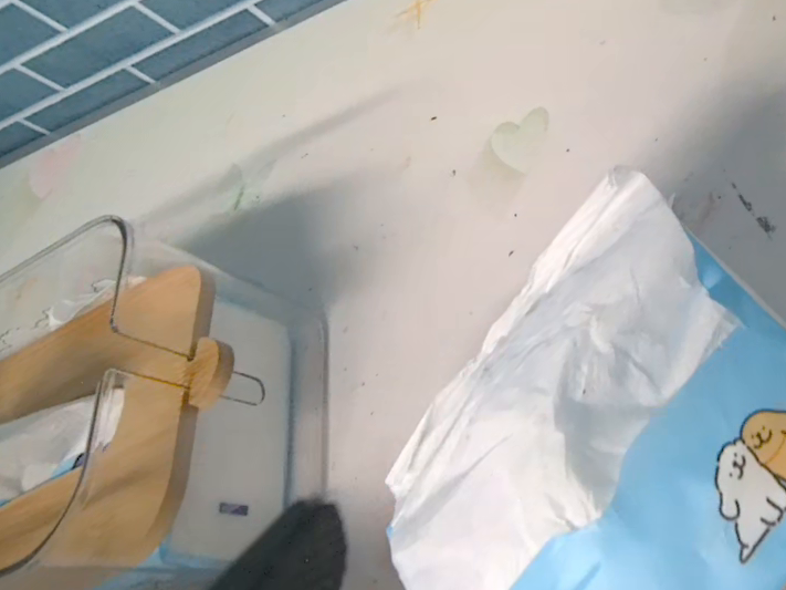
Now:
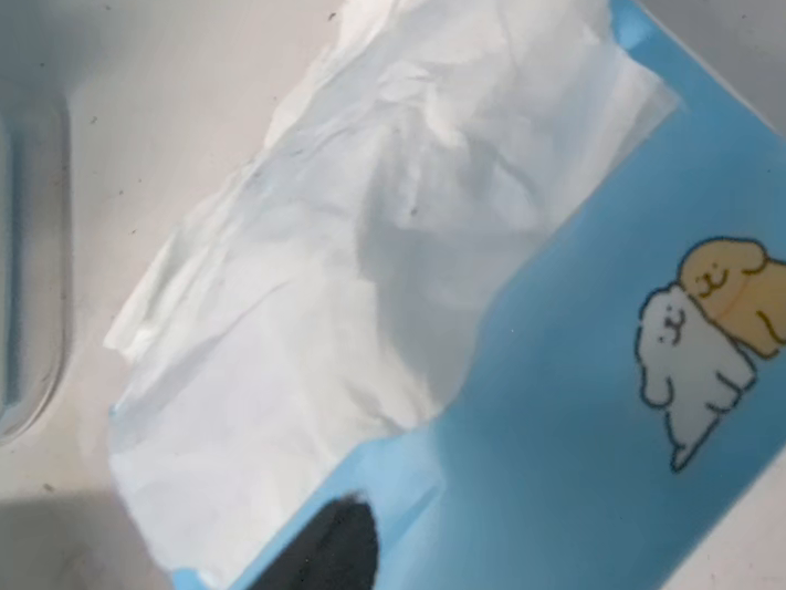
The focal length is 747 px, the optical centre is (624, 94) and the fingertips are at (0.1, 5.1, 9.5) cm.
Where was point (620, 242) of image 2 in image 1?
[704, 412]
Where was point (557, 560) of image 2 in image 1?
out of view
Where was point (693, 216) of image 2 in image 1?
[748, 396]
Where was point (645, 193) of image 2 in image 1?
[718, 381]
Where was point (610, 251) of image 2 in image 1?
[698, 418]
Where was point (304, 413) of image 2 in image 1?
[519, 518]
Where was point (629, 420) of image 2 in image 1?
[712, 526]
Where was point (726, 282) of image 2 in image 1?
[771, 439]
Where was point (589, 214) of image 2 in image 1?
[685, 395]
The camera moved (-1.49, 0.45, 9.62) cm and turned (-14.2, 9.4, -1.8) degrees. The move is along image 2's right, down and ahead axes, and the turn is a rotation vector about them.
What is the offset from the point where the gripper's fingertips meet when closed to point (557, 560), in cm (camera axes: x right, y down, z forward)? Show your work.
Same point in image 1: out of view, so can't triangulate
Depth by eye ≈ 10.9 cm
Right of the camera ≈ -1.0 cm
Down from the camera ≈ 6.3 cm
From the fingertips = (right, down, depth) - fingertips = (-1.0, 6.3, 10.9) - (0.1, 5.1, 9.5) = (-1.1, 1.2, 1.4) cm
Between the fingers? maybe
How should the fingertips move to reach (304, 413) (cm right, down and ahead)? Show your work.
Same point in image 1: (519, 518)
Lens distortion: small, but non-square pixels can throw off triangulation
Depth by eye ≈ 11.2 cm
Right of the camera ≈ -4.8 cm
Down from the camera ≈ 4.5 cm
From the fingertips = (right, down, depth) - fingertips = (-4.8, 4.5, 11.2) - (0.1, 5.1, 9.5) = (-4.9, -0.6, 1.7) cm
Between the fingers? no
